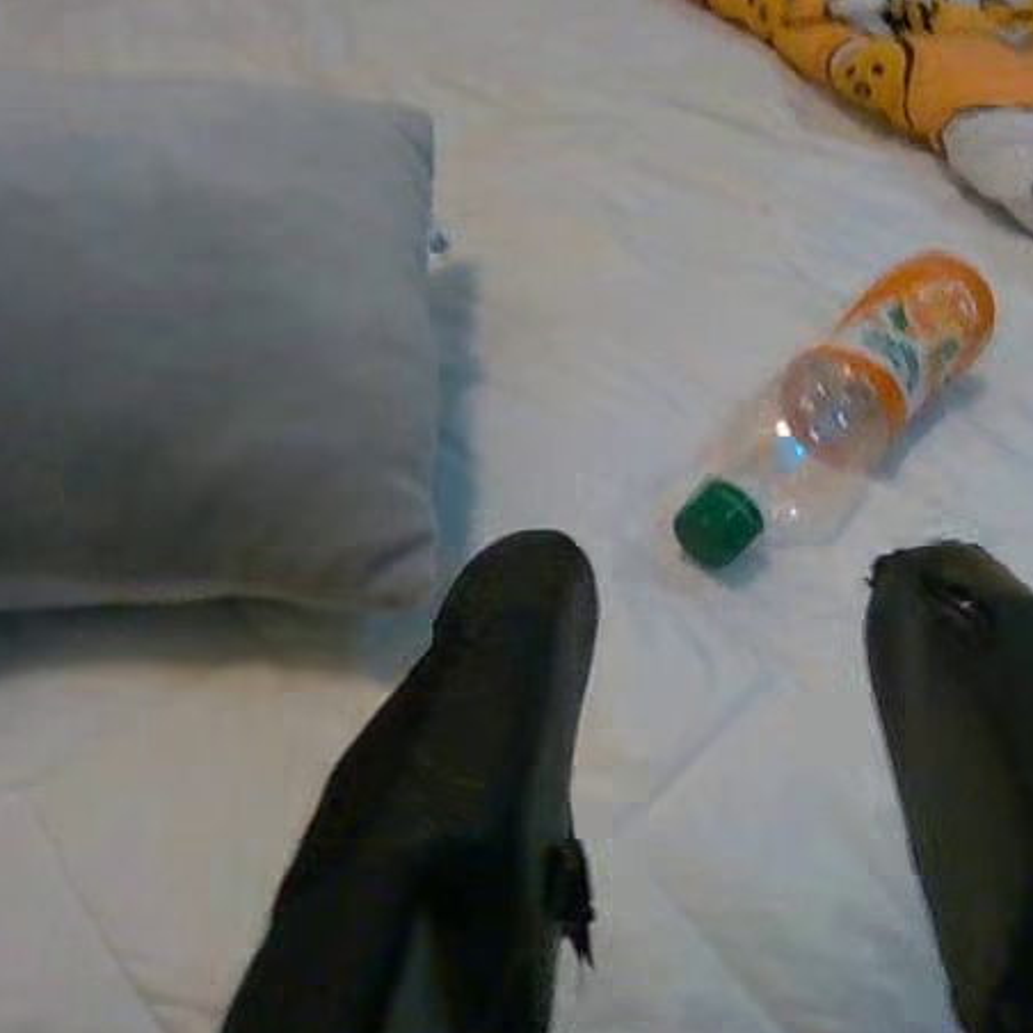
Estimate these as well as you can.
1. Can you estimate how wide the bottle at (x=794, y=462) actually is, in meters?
0.05 m
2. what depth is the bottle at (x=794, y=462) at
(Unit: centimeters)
39 cm
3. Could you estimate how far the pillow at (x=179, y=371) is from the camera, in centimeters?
28 cm
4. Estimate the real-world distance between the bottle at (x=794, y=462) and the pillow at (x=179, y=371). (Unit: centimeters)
23 cm
